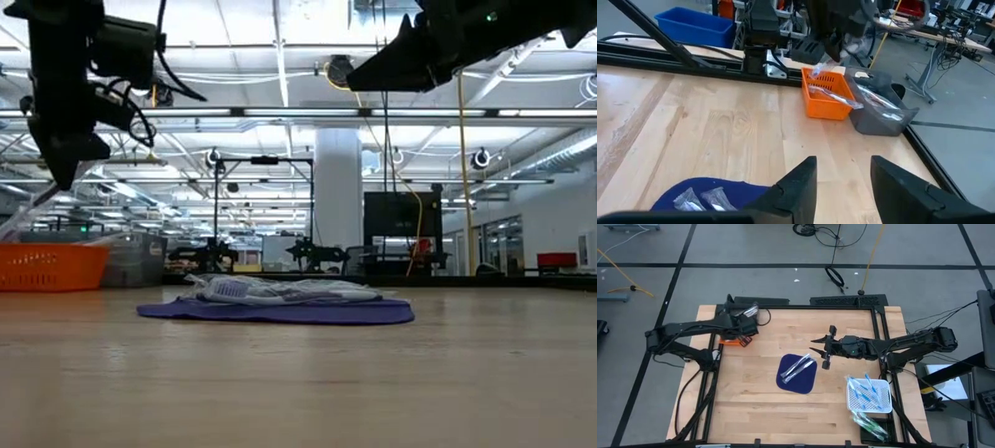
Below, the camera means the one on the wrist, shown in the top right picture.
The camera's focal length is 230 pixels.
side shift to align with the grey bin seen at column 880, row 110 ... right: 119 millimeters
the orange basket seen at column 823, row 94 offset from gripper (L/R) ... left: 4 millimeters
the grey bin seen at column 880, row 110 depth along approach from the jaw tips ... 380 millimeters
